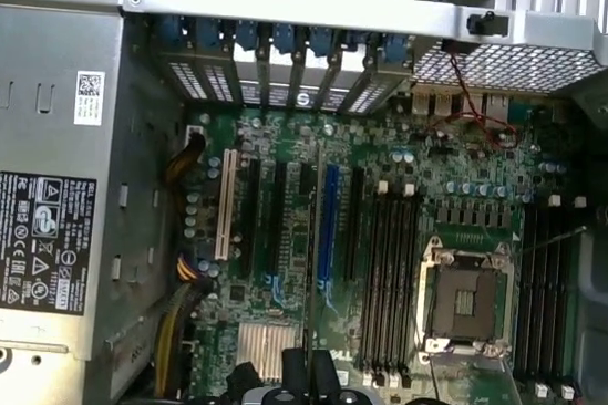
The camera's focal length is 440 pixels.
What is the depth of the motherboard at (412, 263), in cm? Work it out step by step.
Actual size ~ 31.0 cm
Edges: (187, 249), (571, 274)
Apparent size = sqrt((571 - 187)**2 + (274 - 249)**2) = 385 px
Distance from the camera = focal length * actual size / apparent size = 440 * 31.0 / 385 = 35.4 cm
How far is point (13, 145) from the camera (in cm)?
20.4
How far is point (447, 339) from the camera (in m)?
0.349
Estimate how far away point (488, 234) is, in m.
0.354
